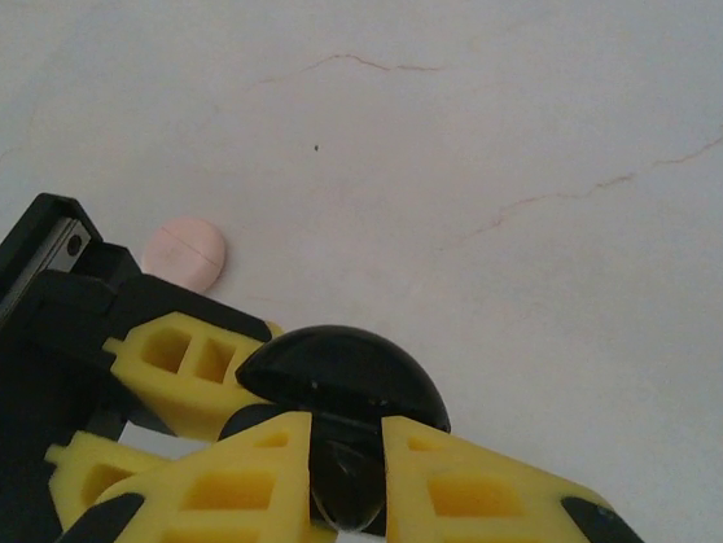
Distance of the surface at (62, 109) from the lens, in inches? 15.0 inches
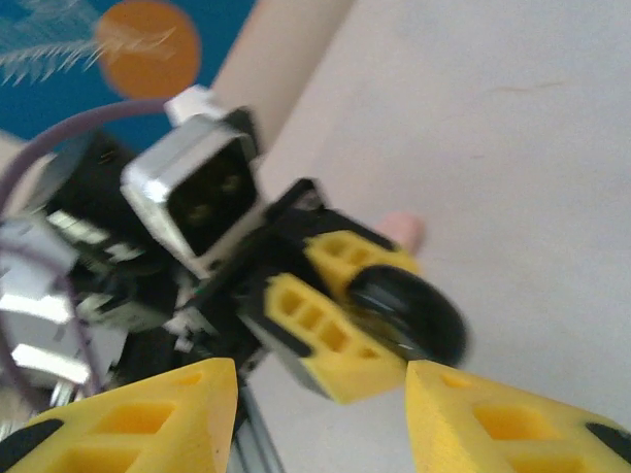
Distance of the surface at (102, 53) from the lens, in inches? 24.6 inches
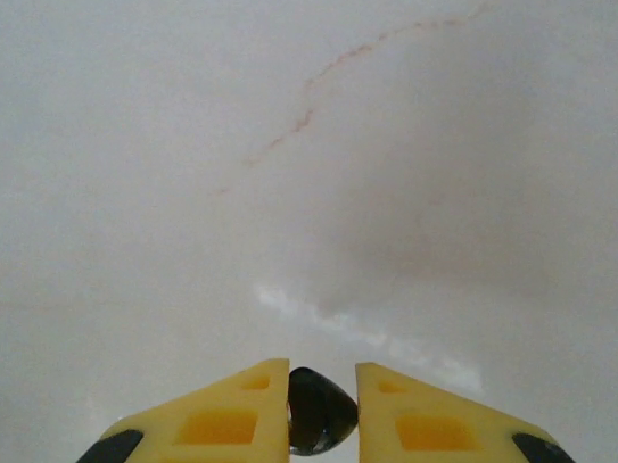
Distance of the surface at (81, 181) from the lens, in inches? 5.3 inches
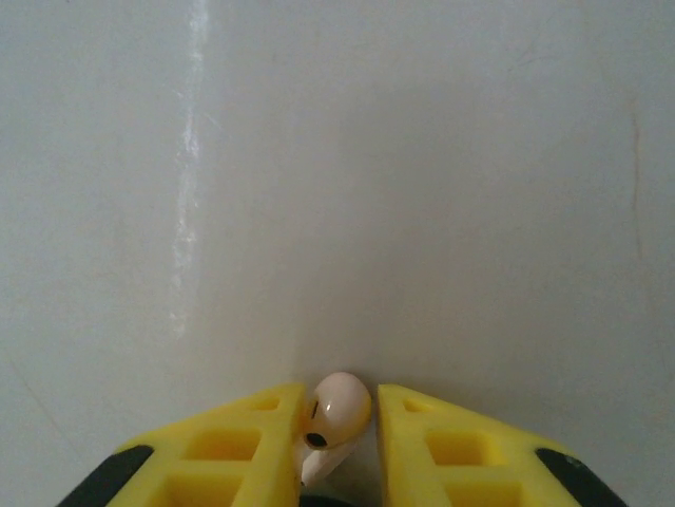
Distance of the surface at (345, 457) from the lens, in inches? 3.6 inches
